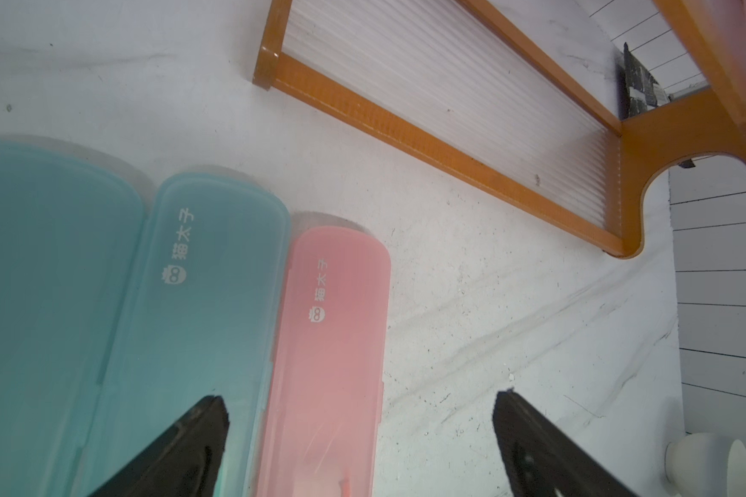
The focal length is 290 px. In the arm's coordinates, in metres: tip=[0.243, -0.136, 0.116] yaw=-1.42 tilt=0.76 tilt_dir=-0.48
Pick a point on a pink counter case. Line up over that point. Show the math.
Pink counter case: pixel (336, 322)
Going straight down, the gripper lands at: (277, 349)
Error right in the picture ≈ 0.037 m
Error up in the picture ≈ 0.014 m
Picture right, in the arm's axes = (cos(yaw), sin(yaw)) = (cos(-1.42), sin(-1.42)) = (0.150, -0.989)
Picture up, in the arm's axes = (-sin(yaw), cos(yaw)) = (0.989, 0.150)
Move = error right × picture right + error up × picture up = 0.037 × (0.150, -0.989) + 0.014 × (0.989, 0.150) = (0.019, -0.034) m
Target = tip + move = (0.243, -0.136) + (0.019, -0.034) = (0.262, -0.170) m
Distance to move = √(0.019² + (-0.034)²) = 0.039 m
Already lined up (within 0.02 m)? 0.039 ≥ 0.02, so no
